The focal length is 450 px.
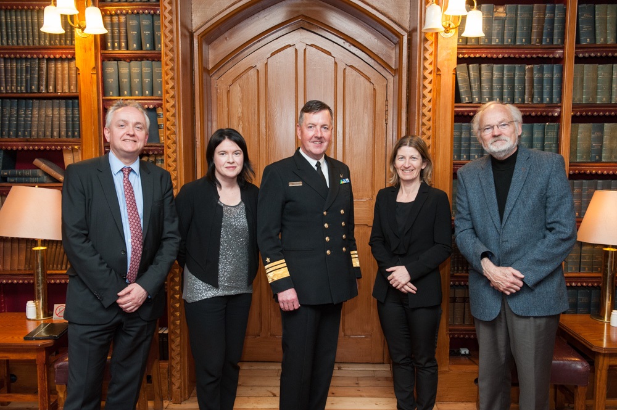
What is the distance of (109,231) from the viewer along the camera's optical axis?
6.82ft

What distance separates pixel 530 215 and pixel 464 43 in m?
1.38

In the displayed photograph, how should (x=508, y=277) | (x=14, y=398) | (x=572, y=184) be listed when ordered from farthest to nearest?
(x=572, y=184) > (x=14, y=398) > (x=508, y=277)

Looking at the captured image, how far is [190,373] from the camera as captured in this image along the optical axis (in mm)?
3152

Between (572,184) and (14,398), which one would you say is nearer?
(14,398)

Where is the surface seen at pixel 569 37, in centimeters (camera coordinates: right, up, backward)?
(170, 109, -291)

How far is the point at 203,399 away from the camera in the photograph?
7.70 feet

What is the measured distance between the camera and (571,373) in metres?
2.51

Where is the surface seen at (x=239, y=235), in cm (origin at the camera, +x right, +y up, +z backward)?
(-36, -16, -235)

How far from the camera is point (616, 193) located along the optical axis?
8.73 ft

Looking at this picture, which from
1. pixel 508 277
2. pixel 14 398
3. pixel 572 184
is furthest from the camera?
pixel 572 184

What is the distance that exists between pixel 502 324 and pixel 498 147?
2.94 ft

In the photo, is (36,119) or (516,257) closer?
(516,257)

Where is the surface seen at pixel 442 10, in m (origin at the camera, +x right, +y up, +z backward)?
(0.84, 1.22, -2.80)

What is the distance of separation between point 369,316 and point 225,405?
1.45 meters

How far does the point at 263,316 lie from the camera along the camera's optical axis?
11.7ft

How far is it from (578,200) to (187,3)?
297 centimetres

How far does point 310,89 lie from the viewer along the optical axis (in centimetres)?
340

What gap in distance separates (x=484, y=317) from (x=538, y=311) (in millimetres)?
251

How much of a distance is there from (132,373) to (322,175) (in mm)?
1376

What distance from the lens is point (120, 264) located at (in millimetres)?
2100

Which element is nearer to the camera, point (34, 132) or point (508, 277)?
point (508, 277)

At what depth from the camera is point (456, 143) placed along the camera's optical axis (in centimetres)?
305
